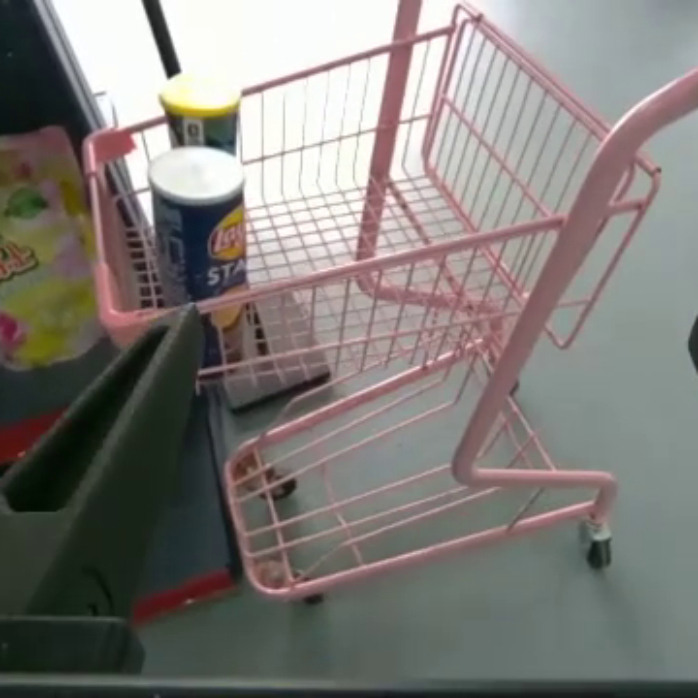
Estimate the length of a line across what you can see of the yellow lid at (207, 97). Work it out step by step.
True span ≈ 6.3 cm
Opposite edges: (162, 92), (239, 101)
Span in pixels = √((239 - 162)² + (101 - 92)²) = 78 px
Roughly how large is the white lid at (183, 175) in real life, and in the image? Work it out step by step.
True span ≈ 6.5 cm
Opposite edges: (148, 175), (243, 175)
Span in pixels = 243 - 148 = 95 px
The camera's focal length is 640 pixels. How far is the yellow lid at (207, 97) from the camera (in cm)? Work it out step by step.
Distance = focal length · true span / span in pixels = 640 · 6.3 / 78 = 51.7 cm
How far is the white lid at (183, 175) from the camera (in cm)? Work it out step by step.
Distance = focal length · true span / span in pixels = 640 · 6.5 / 95 = 43.8 cm
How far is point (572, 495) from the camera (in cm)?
116.6
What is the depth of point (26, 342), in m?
0.696
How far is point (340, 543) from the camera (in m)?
1.108
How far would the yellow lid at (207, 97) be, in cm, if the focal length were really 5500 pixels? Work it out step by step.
Distance = focal length · true span / span in pixels = 5500 · 6.3 / 78 = 444.2 cm
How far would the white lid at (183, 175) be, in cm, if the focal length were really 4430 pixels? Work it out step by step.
Distance = focal length · true span / span in pixels = 4430 · 6.5 / 95 = 303.1 cm
